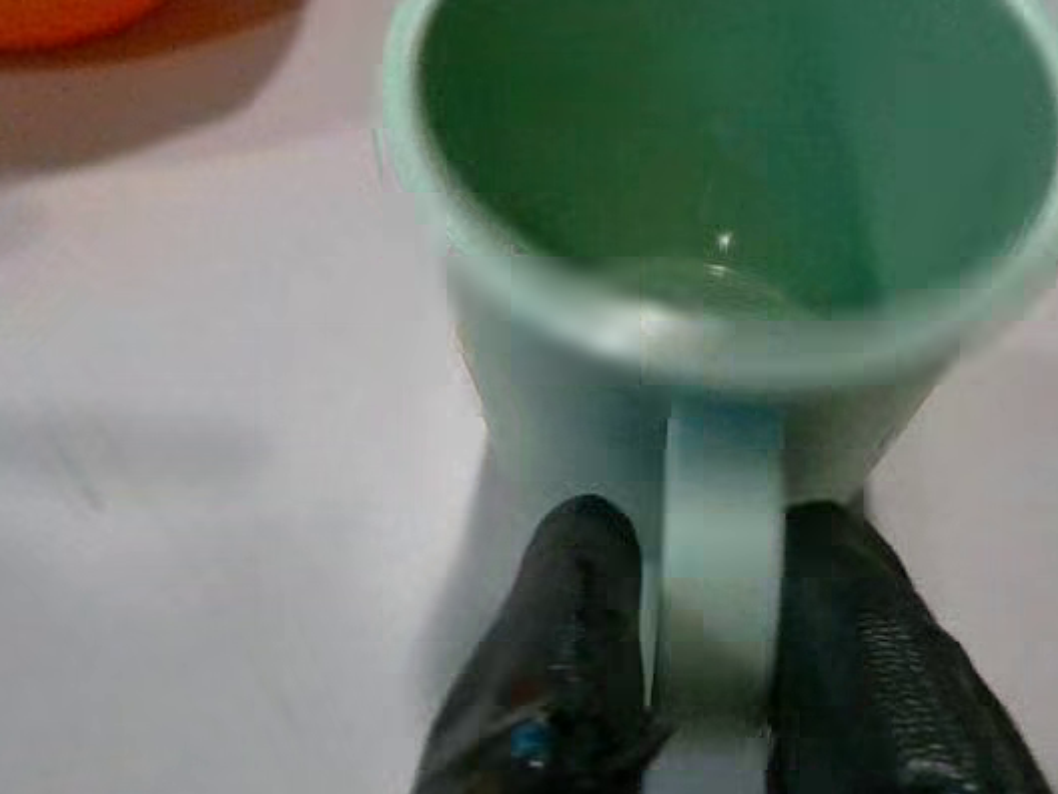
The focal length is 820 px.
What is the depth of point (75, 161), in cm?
21.3
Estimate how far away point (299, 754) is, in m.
0.137
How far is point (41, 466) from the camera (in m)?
0.165
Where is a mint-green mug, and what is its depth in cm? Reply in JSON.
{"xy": [734, 221], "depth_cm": 15.9}
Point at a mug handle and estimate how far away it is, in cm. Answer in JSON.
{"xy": [726, 490], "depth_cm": 7.7}
